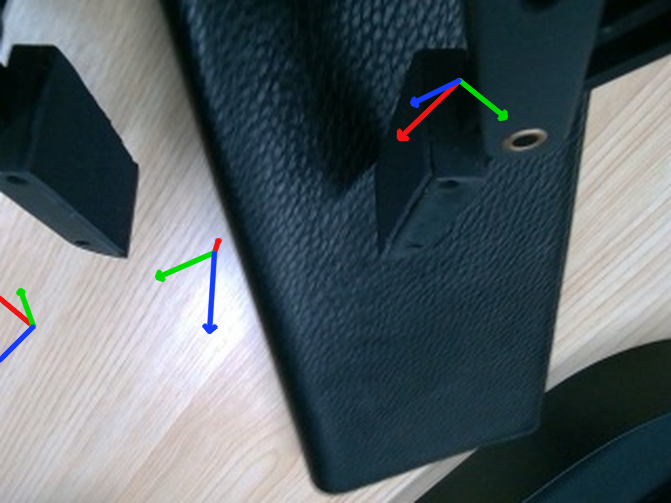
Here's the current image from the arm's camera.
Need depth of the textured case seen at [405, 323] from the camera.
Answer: About 144 mm
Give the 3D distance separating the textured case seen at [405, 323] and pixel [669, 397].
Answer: About 123 mm
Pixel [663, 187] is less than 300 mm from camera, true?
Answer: Yep
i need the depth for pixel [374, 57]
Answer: About 96 mm
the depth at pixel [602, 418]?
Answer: About 193 mm
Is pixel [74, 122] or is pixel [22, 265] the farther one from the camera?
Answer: Pixel [22, 265]
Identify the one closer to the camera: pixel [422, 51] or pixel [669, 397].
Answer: Pixel [422, 51]
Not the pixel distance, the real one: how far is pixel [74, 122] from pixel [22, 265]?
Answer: About 69 mm
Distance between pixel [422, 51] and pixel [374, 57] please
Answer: About 26 mm
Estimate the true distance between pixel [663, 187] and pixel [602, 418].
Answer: About 94 mm
